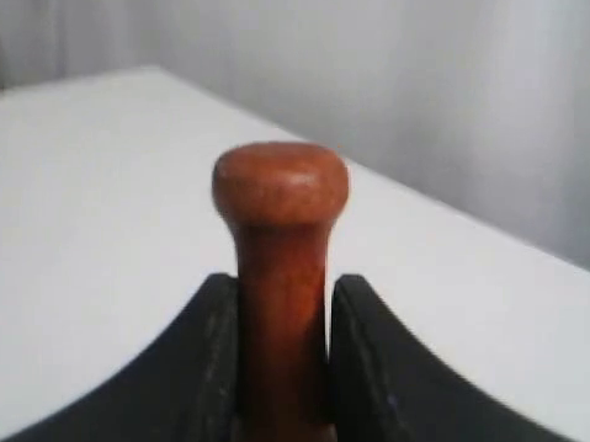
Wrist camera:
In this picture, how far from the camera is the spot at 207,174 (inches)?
24.3 inches

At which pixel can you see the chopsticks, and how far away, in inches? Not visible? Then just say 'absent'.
absent

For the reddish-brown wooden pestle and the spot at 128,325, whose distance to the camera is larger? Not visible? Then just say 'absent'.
the spot at 128,325

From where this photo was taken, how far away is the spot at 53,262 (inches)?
18.5 inches

